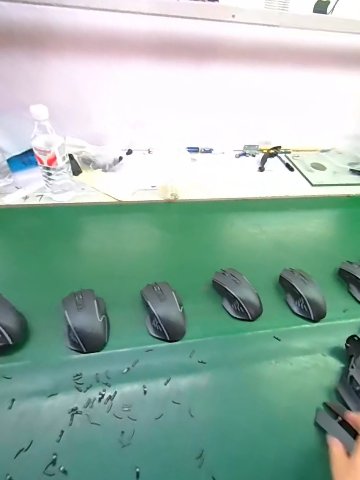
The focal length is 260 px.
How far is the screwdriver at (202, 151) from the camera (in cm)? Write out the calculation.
Edges: (186, 151), (224, 152)
Actual size across the line of sight ≈ 13.6 cm
Apparent size = √((224 − 186)² + (152 − 151)²) = 38 px
Distance = focal length × actual size ÷ apparent size = 260 × 13.6 ÷ 38 = 93.1 cm
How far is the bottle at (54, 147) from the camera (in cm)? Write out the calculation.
Edges: (34, 104), (66, 200)
Actual size across the line of sight ≈ 24.3 cm
Apparent size = √((66 − 34)² + (200 − 104)²) = 101 px
Distance = focal length × actual size ÷ apparent size = 260 × 24.3 ÷ 101 = 62.6 cm
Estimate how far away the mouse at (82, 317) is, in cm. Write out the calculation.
Edges: (86, 289), (85, 353)
Actual size across the line of sight ≈ 11.3 cm
Apparent size = √((86 − 85)² + (353 − 289)²) = 64 px
Distance = focal length × actual size ÷ apparent size = 260 × 11.3 ÷ 64 = 45.9 cm
